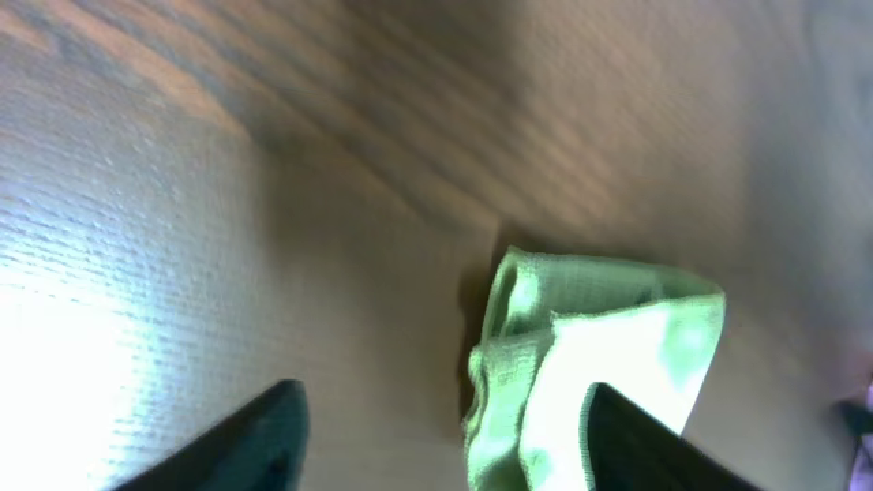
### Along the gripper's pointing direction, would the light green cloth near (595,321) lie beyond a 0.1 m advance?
Nope

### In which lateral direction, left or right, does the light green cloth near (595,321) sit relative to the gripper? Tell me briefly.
Should be right.

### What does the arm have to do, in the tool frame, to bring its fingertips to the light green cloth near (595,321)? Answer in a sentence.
Shift 0.066 m right, 0.037 m down and 0.081 m forward.

